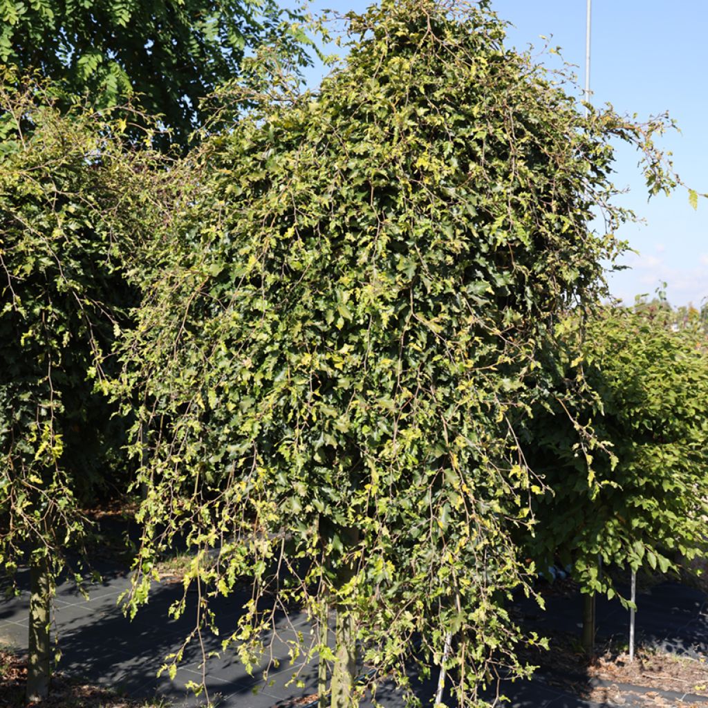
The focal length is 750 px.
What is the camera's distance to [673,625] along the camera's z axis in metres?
8.52

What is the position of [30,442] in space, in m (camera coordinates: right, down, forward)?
(-1.99, 0.55, 4.61)

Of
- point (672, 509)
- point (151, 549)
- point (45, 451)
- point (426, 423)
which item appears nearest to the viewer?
point (426, 423)

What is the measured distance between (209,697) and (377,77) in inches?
188

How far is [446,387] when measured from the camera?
326 centimetres

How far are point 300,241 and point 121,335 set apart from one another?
76.7 inches

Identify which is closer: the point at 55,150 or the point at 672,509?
the point at 55,150

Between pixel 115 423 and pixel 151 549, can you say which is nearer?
pixel 151 549

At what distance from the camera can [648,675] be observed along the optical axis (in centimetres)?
716

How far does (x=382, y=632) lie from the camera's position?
3264mm

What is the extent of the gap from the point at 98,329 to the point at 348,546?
2.26m

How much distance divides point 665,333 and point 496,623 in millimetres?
5187

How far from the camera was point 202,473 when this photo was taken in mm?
3861

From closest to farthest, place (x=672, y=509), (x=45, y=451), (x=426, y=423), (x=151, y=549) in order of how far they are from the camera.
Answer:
(x=426, y=423), (x=151, y=549), (x=45, y=451), (x=672, y=509)

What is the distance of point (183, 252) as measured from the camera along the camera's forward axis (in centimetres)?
396

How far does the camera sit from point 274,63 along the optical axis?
150 inches

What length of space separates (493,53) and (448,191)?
774mm

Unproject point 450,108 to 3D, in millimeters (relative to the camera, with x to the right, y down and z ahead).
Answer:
(429, -1091, 3344)

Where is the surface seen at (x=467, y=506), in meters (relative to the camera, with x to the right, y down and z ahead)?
(0.49, 0.67, 3.28)

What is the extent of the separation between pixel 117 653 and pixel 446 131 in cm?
566

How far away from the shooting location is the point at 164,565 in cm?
921

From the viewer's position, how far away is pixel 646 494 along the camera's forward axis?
6.59 metres

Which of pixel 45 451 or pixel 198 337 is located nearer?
pixel 198 337
